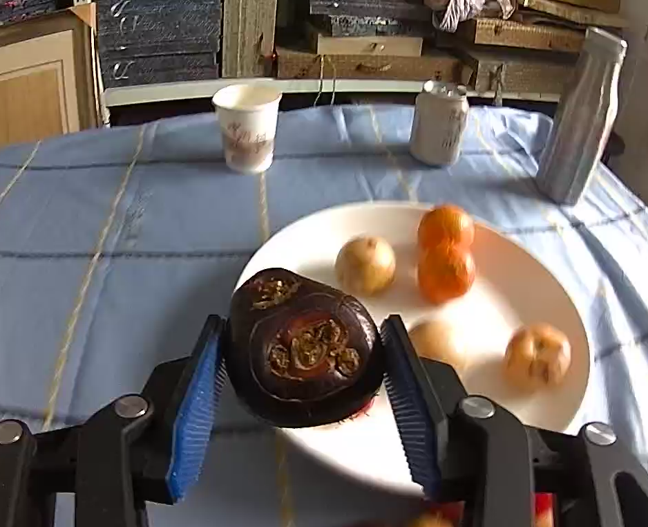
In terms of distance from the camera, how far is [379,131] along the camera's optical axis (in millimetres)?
552

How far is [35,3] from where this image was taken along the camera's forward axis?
0.908 metres

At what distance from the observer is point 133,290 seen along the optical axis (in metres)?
0.324

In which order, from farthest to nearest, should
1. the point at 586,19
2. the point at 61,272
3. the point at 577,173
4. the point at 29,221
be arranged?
1. the point at 586,19
2. the point at 577,173
3. the point at 29,221
4. the point at 61,272

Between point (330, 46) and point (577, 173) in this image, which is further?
point (330, 46)

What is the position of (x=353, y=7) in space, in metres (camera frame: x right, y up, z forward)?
(0.099, 0.773, 1.127)

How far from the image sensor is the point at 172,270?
13.62 inches

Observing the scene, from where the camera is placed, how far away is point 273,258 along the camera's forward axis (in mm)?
321

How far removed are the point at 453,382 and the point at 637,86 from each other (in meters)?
1.792

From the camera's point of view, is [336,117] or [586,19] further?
[586,19]

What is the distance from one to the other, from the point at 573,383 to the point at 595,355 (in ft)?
0.275

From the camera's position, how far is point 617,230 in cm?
42.8

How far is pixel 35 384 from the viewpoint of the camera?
0.811 ft

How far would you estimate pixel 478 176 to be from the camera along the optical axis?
0.491m

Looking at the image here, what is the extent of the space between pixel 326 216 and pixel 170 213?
0.527ft

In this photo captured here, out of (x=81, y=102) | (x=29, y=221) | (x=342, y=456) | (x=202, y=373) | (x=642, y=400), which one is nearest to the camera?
(x=202, y=373)

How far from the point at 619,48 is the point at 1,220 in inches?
27.47

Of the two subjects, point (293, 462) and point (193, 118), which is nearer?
point (293, 462)

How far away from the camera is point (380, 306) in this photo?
32.3 cm

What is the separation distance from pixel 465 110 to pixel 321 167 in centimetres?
18.5

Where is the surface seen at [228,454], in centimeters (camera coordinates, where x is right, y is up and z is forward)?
(-5.7, -11.8, 23.8)

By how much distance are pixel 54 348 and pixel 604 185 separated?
650mm

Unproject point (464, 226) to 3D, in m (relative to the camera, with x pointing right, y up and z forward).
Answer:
(0.116, 0.029, 0.338)
